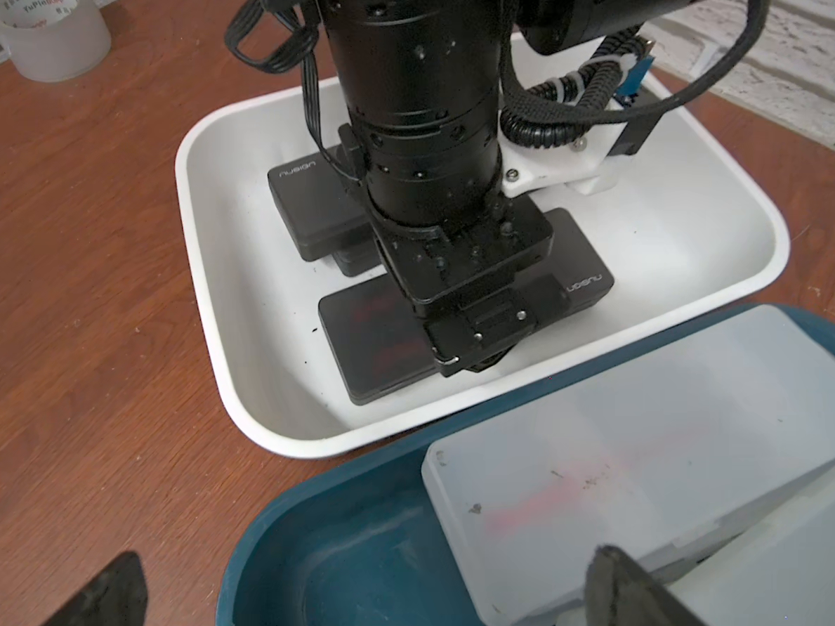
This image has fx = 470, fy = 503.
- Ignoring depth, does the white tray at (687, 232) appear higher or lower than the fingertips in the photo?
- Higher.
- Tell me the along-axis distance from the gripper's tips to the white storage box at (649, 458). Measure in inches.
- 3.7 in.
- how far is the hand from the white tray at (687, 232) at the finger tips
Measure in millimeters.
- 349 mm.
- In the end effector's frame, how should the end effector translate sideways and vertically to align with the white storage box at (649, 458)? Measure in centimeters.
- Right by 11.8 cm, down by 5.6 cm.
